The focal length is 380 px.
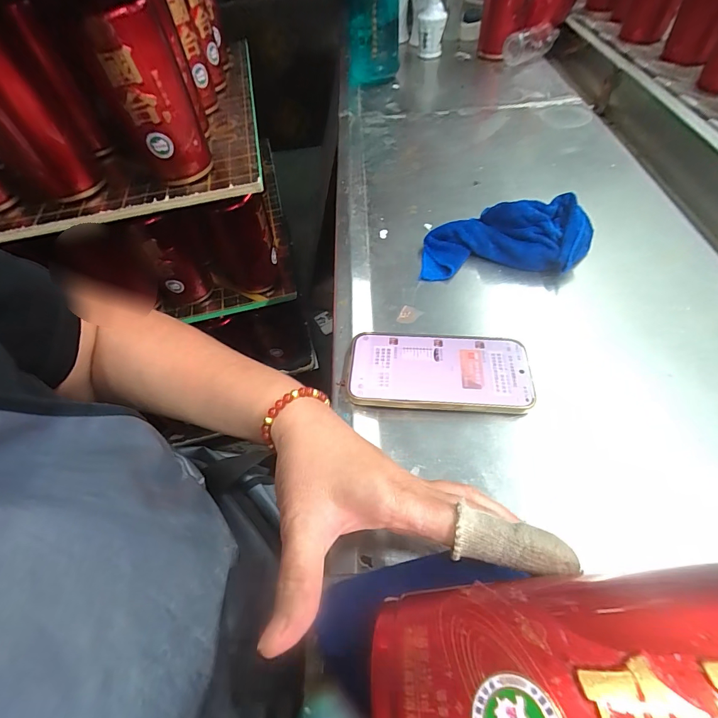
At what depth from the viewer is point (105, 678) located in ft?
0.462

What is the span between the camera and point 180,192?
46.2cm

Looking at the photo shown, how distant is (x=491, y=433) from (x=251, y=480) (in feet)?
0.716

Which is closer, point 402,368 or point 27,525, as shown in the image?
point 27,525

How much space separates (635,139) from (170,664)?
0.804 m

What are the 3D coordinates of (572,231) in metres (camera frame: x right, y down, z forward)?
(0.217, -0.130, 0.386)

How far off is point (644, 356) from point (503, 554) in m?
0.273

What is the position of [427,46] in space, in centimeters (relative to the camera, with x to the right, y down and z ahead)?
(13.3, -60.9, 73.8)

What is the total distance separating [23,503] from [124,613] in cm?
5.9

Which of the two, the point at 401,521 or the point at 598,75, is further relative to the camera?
the point at 598,75

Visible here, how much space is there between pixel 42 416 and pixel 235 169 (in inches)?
16.71

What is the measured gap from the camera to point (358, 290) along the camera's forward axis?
0.419 m

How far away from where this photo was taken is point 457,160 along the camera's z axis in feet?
1.854

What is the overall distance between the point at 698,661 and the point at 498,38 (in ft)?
3.285

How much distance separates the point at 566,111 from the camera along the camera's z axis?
1.924ft

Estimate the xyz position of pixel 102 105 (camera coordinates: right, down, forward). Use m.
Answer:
(-0.327, -0.322, 0.483)

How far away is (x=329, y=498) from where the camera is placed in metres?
0.199

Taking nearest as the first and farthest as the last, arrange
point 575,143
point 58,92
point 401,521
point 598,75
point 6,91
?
point 401,521
point 6,91
point 58,92
point 575,143
point 598,75

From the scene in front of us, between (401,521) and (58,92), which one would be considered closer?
(401,521)

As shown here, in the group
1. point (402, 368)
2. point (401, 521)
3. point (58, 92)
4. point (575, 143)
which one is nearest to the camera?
point (401, 521)

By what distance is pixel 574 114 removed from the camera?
1.889ft

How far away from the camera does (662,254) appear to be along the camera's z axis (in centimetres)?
40.5

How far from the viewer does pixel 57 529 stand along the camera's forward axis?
5.65 inches
